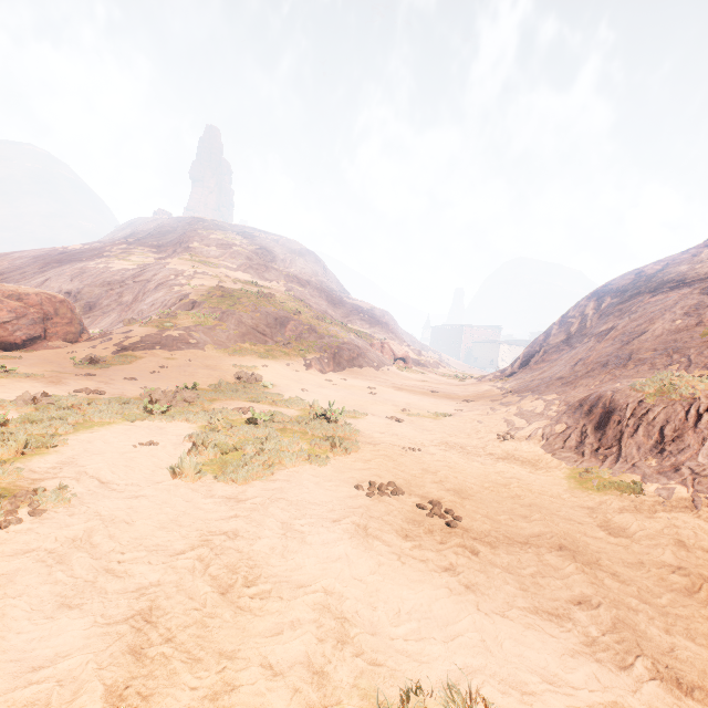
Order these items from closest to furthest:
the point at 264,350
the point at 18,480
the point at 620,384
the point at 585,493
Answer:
the point at 18,480 < the point at 585,493 < the point at 620,384 < the point at 264,350

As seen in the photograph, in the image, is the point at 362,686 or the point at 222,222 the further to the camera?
the point at 222,222

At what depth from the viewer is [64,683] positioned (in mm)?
2307

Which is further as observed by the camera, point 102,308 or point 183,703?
point 102,308

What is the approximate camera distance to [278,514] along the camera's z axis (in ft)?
15.8

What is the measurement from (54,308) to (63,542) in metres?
20.5

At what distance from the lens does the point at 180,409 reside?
9617 mm

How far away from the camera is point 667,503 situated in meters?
5.86

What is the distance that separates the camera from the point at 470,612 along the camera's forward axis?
3379mm

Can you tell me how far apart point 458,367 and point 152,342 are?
6158cm

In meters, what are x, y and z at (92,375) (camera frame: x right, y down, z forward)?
(-10.17, 0.84, 13.76)

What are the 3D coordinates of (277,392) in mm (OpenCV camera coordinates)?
(-3360, 1668, 15469)

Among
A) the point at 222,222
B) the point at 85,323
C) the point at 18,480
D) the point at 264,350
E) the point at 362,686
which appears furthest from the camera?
the point at 222,222

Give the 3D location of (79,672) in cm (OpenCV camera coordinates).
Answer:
(-186, 215, 240)

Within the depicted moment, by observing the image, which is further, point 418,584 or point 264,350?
point 264,350

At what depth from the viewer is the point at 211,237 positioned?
198 feet

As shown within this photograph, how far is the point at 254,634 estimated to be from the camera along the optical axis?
286cm

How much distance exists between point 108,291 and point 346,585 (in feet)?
144

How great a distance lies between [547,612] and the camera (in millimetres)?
3527

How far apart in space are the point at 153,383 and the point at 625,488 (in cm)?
1462

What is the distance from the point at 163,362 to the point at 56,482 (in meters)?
14.5

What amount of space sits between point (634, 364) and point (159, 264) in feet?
149

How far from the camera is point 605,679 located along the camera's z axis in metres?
2.81
